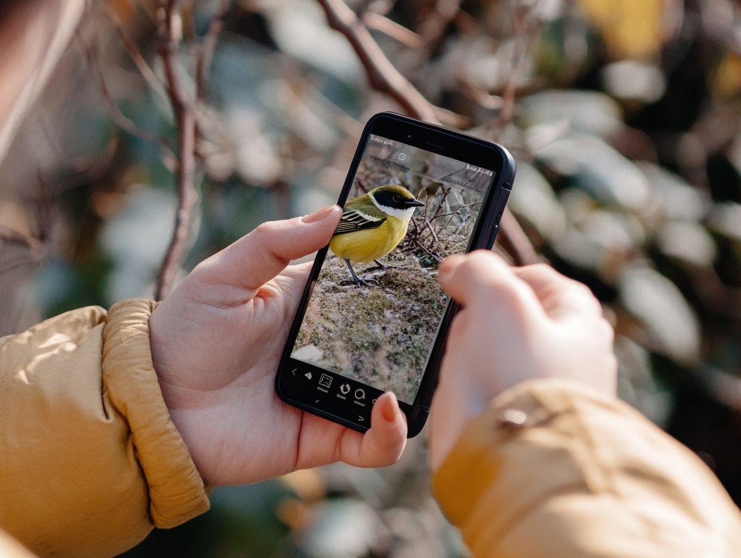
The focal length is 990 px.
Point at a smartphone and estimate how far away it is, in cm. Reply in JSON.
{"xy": [391, 270], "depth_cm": 45.9}
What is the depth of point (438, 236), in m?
0.453
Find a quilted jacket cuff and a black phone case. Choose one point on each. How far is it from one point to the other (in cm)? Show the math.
Quilted jacket cuff: at (149, 416), depth ≈ 41.6 cm
Black phone case: at (475, 243), depth ≈ 44.1 cm
Difference across the image ≈ 15.8 cm
Depth difference = 44.1 - 41.6 = 2.5 cm
Distance = √(difference across the image² + depth difference²) = √(15.8² + 2.5²) = 16.0 cm
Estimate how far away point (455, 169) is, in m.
0.455
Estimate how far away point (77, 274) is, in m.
0.611
